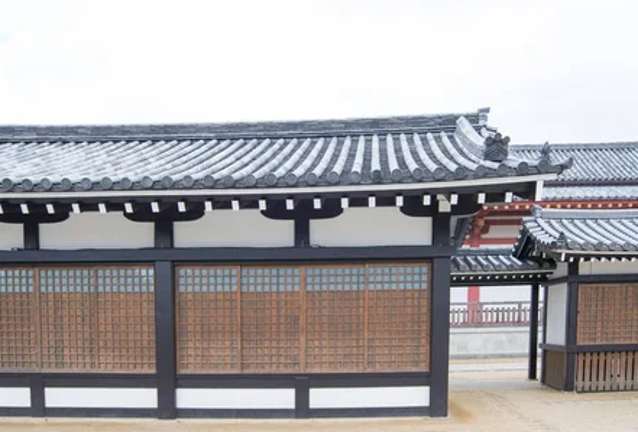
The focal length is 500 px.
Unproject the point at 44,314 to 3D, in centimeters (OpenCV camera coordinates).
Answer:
(-467, 167, 820)

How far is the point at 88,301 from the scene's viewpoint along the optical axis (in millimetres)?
8236

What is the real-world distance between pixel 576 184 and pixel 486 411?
1693 centimetres

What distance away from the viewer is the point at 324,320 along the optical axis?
8421 millimetres

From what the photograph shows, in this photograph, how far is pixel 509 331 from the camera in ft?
67.1

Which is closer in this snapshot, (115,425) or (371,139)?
(115,425)

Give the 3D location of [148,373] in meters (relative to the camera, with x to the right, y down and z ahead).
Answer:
(-2.85, 2.62, 8.25)

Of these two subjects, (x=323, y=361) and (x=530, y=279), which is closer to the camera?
(x=323, y=361)

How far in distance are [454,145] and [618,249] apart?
3.89 m

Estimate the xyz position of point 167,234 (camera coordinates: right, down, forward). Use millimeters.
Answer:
(-2510, 311, 8066)

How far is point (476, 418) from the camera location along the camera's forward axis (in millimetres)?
8825

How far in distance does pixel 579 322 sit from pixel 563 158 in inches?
685

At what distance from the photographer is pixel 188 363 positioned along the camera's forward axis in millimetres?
8332

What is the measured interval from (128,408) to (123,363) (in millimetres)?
746

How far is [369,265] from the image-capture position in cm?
842

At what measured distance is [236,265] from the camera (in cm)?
828

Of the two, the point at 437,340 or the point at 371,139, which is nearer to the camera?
the point at 437,340

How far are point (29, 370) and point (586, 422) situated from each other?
9.31 meters

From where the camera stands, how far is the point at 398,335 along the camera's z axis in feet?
28.1

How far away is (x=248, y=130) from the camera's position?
437 inches

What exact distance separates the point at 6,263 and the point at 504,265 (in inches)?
403
